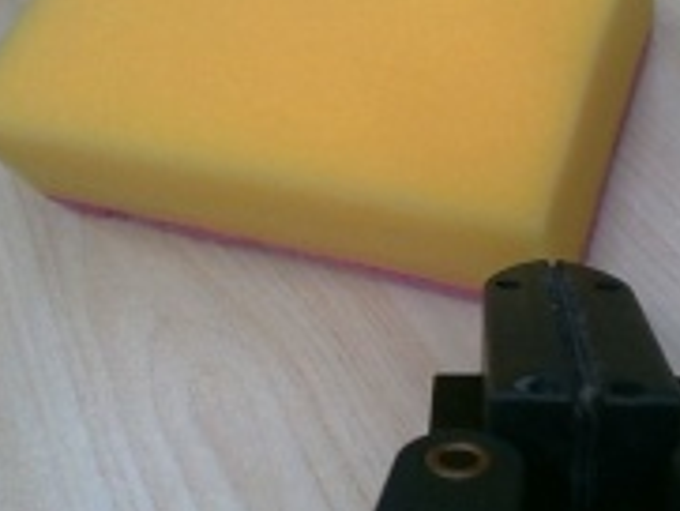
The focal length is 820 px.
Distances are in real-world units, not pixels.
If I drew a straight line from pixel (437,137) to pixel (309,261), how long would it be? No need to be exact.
42 mm.
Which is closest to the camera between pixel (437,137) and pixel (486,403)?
Pixel (486,403).
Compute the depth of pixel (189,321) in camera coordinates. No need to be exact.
159 mm.
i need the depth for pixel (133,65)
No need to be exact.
151 mm.
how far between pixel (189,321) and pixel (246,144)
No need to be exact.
40 mm.
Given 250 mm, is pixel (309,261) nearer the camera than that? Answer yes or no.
Yes.
